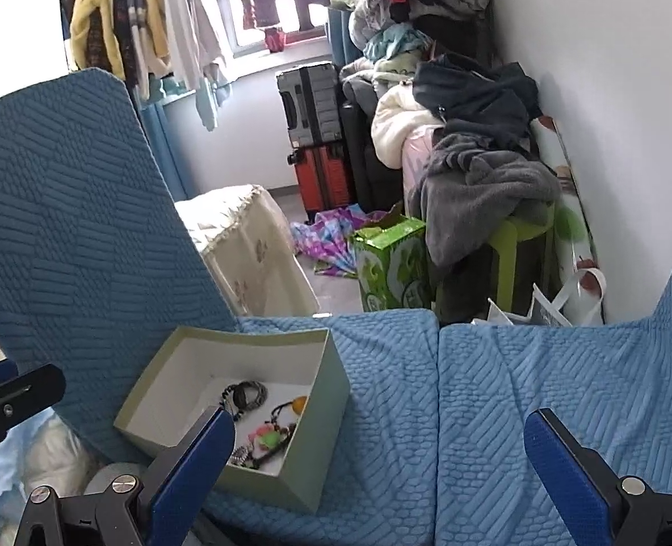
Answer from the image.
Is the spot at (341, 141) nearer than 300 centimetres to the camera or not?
Yes

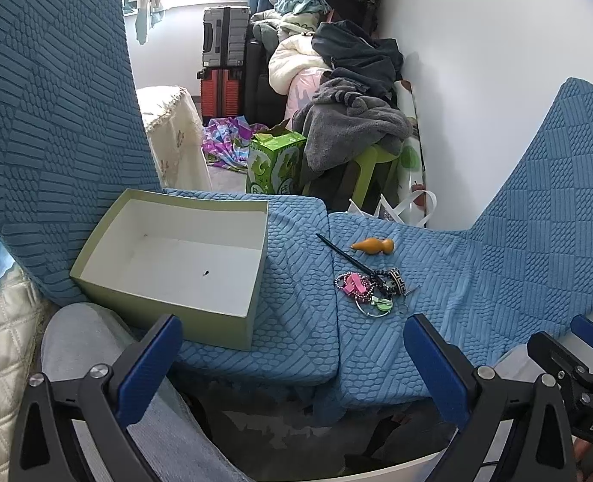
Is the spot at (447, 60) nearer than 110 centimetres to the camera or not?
Yes

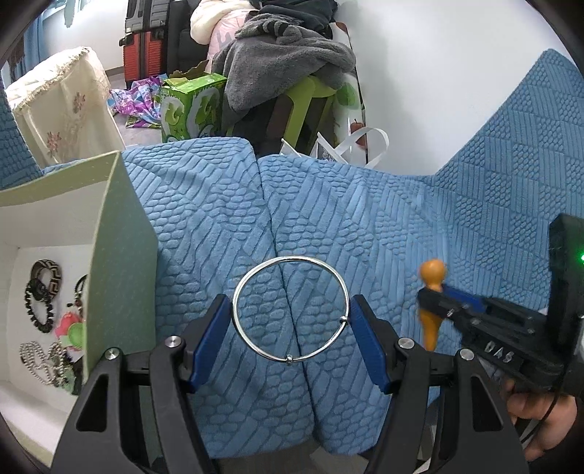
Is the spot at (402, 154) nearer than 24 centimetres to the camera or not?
No

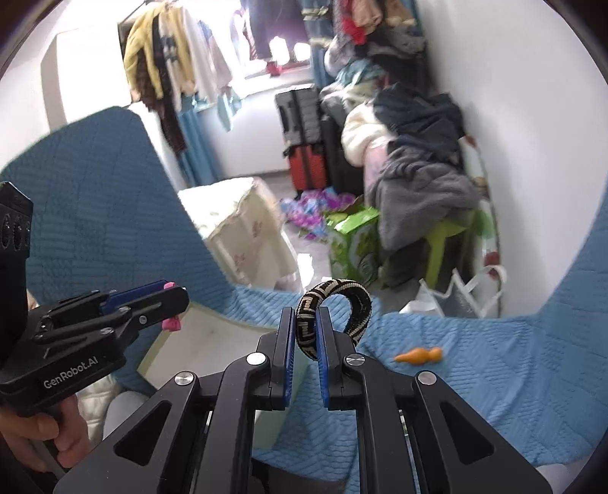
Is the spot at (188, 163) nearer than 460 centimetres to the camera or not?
Yes

